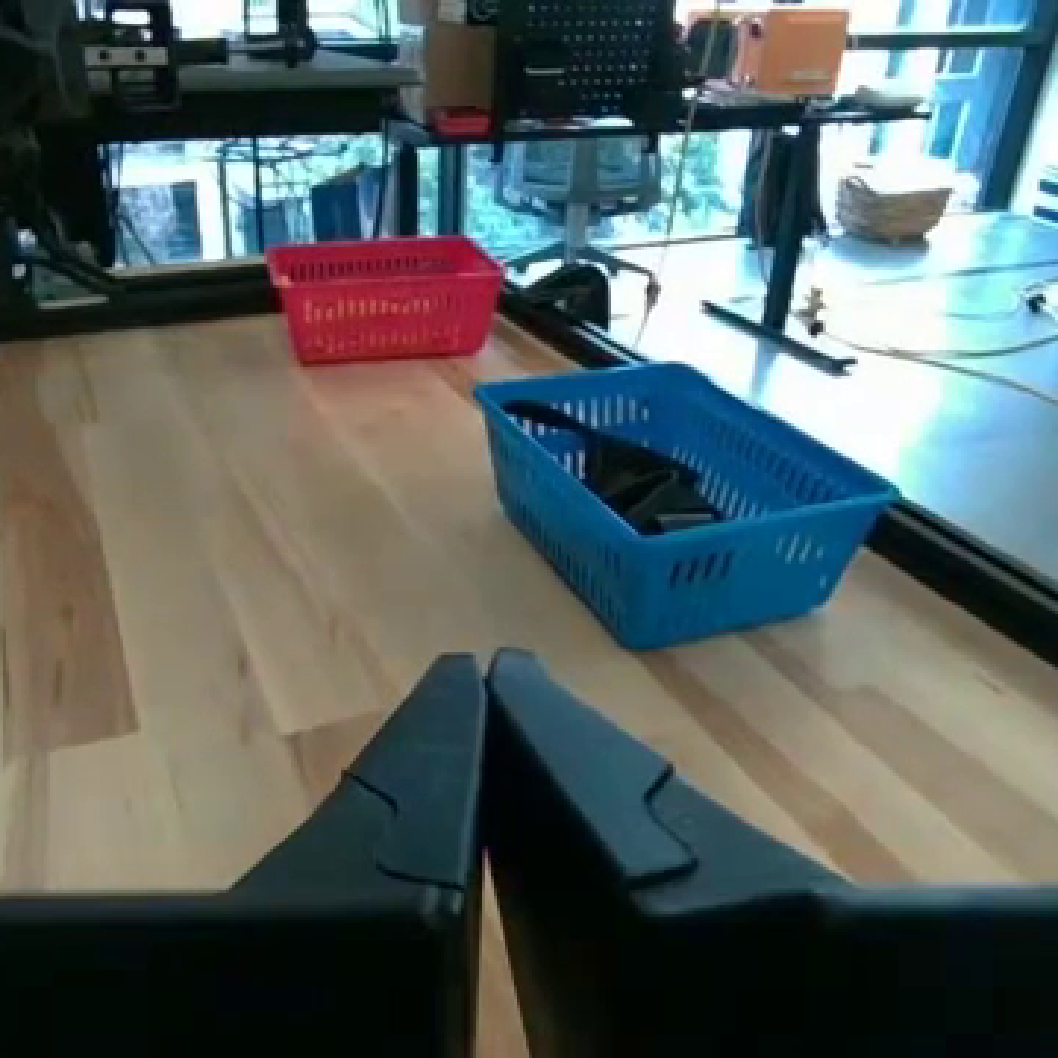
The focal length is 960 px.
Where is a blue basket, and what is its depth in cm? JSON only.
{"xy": [730, 574], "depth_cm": 34.0}
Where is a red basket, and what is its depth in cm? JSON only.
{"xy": [392, 298], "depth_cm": 61.1}
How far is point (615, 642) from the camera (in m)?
0.36
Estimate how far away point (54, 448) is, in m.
0.52
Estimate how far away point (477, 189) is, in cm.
365.8
